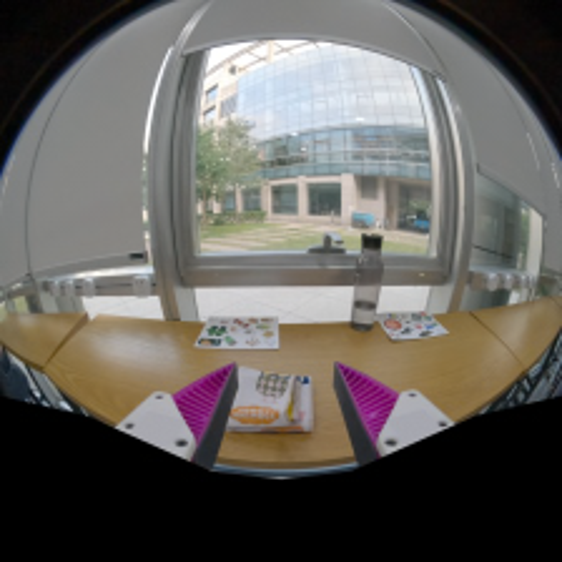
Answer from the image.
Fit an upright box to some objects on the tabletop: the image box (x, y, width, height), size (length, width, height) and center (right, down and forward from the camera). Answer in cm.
1. white snack package: [226, 366, 88, 66], [13.5, 11.8, 5.1], [-1.4, 19.9, 32.4] cm

